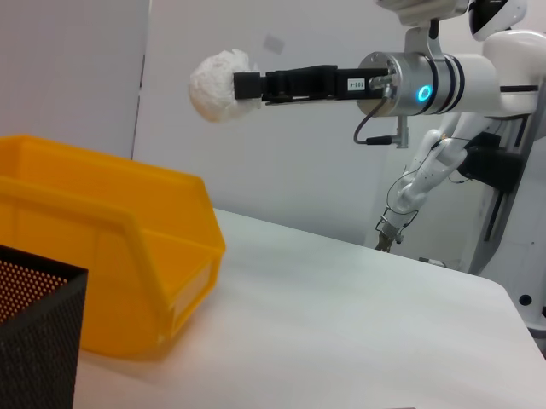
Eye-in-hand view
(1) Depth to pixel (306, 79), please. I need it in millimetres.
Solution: approx. 462 millimetres
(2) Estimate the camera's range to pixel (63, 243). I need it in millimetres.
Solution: approx. 367 millimetres
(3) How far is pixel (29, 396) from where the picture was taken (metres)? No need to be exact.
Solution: approx. 0.25 metres
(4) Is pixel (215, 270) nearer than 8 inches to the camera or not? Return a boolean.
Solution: false
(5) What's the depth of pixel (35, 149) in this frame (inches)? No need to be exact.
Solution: approx. 20 inches
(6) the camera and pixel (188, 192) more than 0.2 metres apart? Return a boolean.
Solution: true
